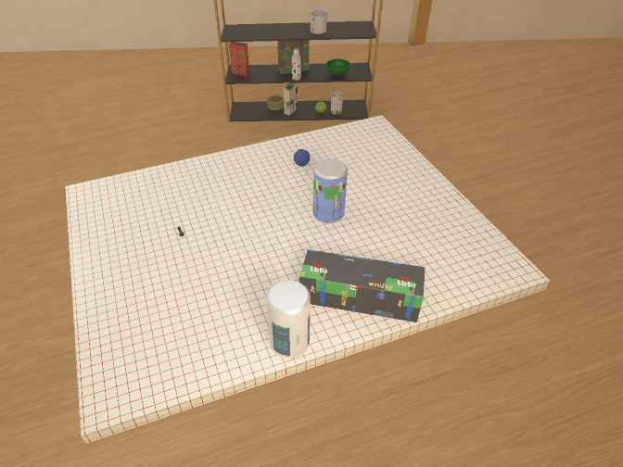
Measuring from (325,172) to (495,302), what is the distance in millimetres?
387

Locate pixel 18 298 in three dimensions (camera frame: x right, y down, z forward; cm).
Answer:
(-117.7, 26.3, 189.9)

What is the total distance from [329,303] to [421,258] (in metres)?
0.22

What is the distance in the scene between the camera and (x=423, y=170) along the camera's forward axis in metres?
1.17

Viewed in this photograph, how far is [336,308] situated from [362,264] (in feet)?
0.29

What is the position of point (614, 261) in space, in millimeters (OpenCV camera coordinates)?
(1228, 115, 2103)

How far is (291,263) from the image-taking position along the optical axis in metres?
0.95

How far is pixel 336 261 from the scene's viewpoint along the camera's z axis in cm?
85.6

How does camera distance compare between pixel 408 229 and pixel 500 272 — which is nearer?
pixel 500 272

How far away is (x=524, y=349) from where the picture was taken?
1786mm

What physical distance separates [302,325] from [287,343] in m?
0.04

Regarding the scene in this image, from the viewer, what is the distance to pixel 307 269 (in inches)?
33.18

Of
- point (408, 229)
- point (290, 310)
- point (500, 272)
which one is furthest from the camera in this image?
point (408, 229)

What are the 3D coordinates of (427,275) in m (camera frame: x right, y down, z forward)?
(0.214, 0.078, 0.930)

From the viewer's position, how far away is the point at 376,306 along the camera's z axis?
0.84 meters

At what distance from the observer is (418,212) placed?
1.06 m

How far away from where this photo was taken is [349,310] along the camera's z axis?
0.86 metres

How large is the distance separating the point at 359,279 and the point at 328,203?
0.706ft

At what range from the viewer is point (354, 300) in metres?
0.84

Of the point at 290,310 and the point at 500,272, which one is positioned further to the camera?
the point at 500,272

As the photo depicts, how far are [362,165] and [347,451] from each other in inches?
34.83

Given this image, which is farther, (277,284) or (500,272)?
(500,272)

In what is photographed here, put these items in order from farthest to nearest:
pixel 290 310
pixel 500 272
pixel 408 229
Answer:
pixel 408 229 → pixel 500 272 → pixel 290 310
